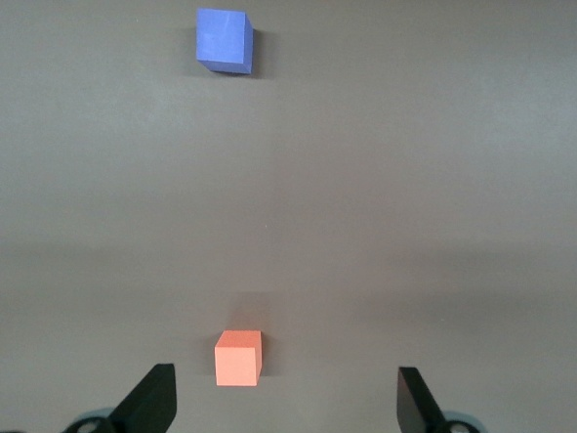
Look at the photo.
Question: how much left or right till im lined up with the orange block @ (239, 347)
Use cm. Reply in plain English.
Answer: With respect to the gripper tips, the lateral displacement of the orange block @ (239, 347) is 9.7 cm to the left.

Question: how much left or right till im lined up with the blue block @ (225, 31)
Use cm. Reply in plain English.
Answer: With respect to the gripper tips, the lateral displacement of the blue block @ (225, 31) is 9.7 cm to the left.

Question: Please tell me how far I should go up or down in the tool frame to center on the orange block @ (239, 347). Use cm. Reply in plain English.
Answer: The up/down move of the end effector in its own frame that lines it up with the orange block @ (239, 347) is 14.9 cm down.

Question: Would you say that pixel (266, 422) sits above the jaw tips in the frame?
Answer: No.

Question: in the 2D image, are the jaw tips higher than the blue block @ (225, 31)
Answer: No.

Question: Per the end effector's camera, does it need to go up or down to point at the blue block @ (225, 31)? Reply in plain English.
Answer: For the jaws to point directly at the blue block @ (225, 31), the camera frame direction is up.

